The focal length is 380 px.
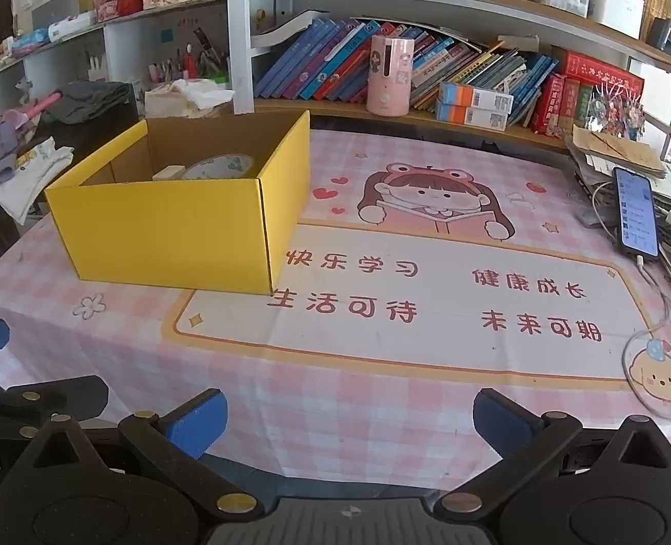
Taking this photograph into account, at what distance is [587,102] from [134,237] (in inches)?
36.23

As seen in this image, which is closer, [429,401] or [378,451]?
[429,401]

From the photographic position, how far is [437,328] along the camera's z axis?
0.328 meters

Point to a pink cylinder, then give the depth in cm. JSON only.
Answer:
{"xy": [388, 75], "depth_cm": 65.8}

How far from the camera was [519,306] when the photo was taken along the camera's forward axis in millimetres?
351

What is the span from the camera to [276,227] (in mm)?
350

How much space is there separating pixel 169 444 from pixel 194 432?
0.103ft

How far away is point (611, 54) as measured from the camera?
68.8cm

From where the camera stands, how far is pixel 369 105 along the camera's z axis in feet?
2.393

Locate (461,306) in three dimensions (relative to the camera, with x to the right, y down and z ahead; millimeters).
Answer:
(120, 32, 349)

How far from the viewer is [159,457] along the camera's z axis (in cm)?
6.6

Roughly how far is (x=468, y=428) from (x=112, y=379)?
0.344 m

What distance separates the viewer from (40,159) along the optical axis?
0.633 meters

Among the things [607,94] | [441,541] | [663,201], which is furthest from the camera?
[607,94]

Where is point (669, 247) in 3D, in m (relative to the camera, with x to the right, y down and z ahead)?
(0.502, -0.051, 0.414)

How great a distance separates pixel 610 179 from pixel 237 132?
57.2 cm

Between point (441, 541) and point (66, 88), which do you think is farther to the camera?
point (66, 88)

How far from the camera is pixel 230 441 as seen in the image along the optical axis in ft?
1.189
